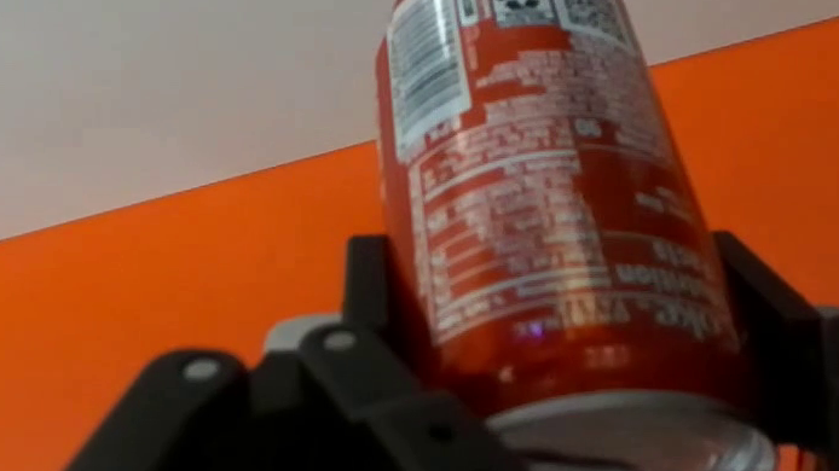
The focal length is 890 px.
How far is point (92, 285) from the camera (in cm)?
45.6
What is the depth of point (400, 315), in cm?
14.0
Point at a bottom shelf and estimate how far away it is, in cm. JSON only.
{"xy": [81, 86], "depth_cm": 32.9}
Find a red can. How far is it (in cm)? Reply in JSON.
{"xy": [528, 161], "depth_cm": 14.0}
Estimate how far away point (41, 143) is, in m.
0.37
